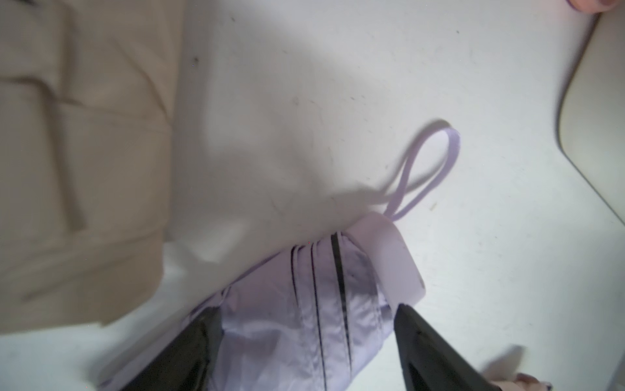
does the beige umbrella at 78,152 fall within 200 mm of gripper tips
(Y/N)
Y
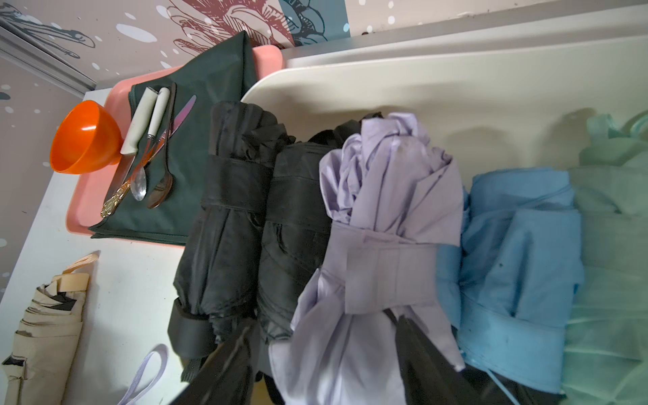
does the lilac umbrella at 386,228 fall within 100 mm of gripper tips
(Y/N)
Y
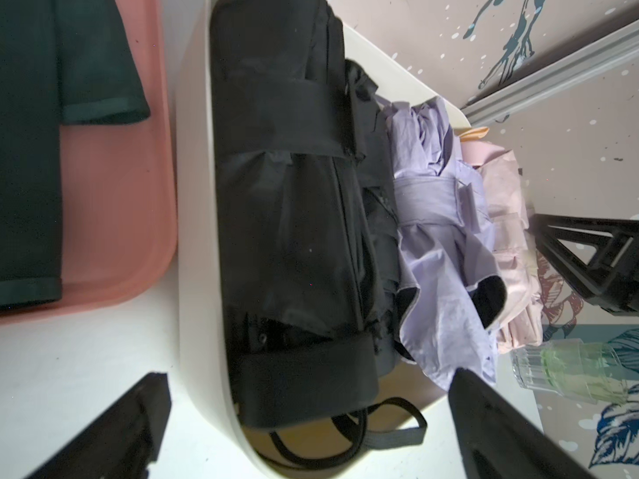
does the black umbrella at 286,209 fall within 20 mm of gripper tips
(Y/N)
N
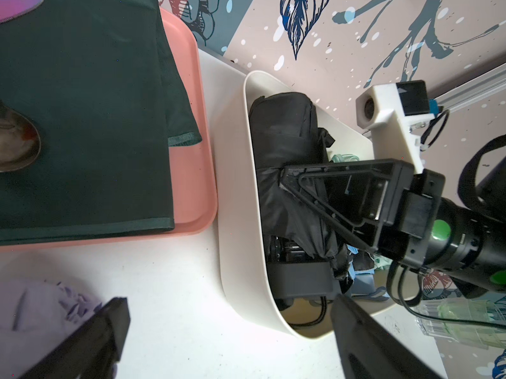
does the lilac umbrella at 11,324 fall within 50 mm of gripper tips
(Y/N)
N
